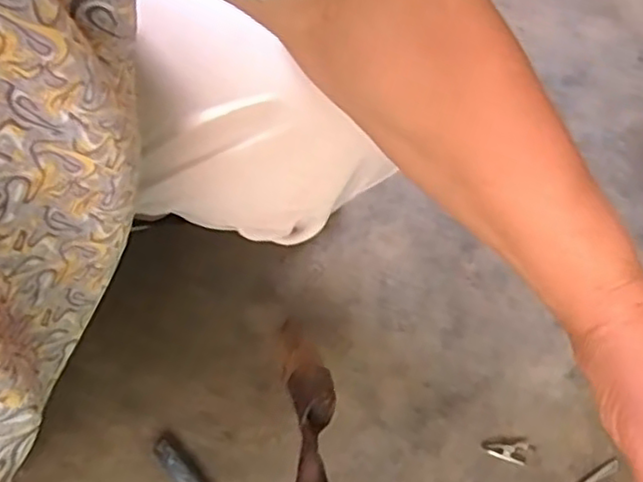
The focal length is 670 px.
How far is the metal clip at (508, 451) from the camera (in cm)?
67.0
